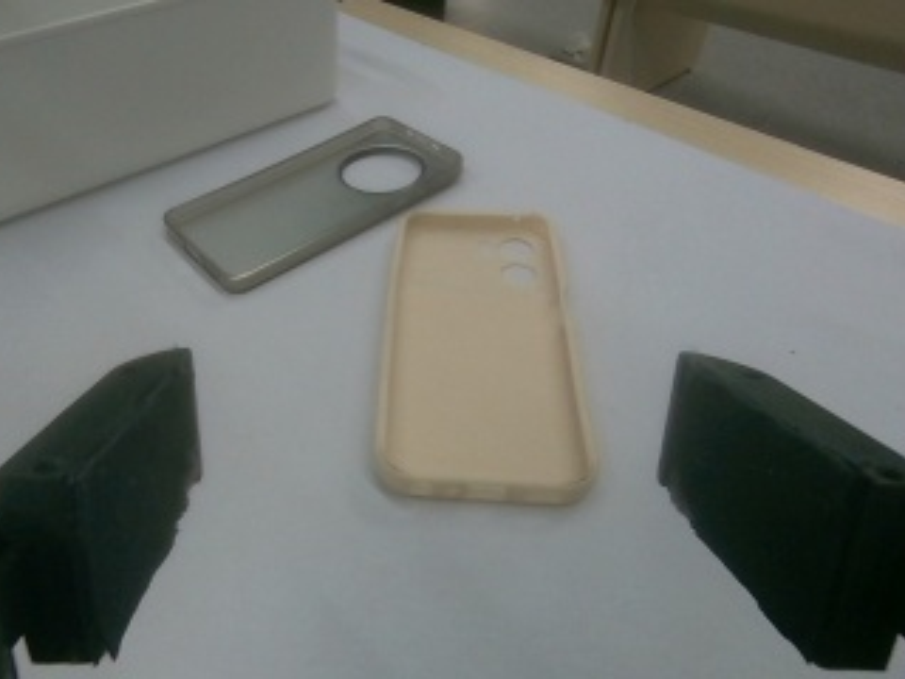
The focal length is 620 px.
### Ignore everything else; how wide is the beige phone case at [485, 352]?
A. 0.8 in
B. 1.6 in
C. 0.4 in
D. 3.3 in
D

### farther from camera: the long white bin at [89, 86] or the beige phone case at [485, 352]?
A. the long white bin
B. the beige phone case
A

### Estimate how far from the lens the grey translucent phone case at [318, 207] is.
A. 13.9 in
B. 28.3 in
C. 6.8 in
A

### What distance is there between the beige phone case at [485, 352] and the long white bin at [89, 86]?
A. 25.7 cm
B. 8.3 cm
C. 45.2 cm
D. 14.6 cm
A

